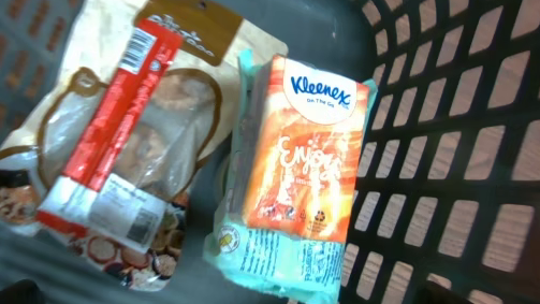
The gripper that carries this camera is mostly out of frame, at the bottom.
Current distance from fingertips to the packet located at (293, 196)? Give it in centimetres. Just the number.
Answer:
6.9
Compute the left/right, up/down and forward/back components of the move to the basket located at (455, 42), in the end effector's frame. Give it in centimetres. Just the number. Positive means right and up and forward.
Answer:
13.6, 5.4, 14.4
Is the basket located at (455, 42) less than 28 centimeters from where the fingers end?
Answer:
Yep.
